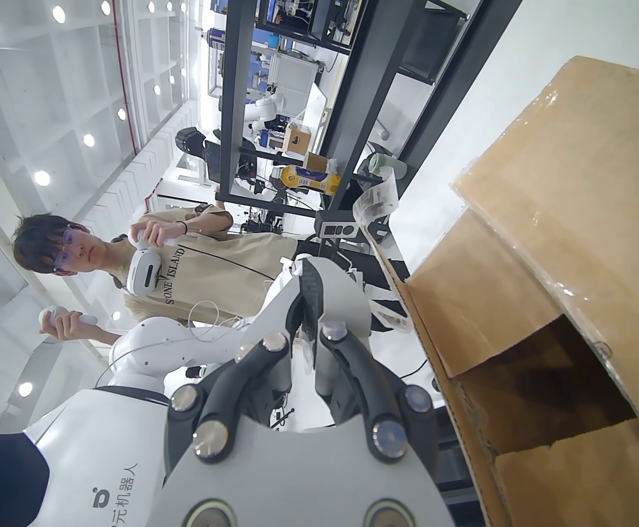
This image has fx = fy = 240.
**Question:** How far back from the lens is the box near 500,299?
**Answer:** 7.4 inches

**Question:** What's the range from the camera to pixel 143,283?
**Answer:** 31.4 inches

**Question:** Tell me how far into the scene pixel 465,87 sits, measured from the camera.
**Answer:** 27.7 inches

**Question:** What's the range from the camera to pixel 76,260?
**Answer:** 28.7 inches

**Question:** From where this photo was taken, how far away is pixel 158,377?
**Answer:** 16.5 inches

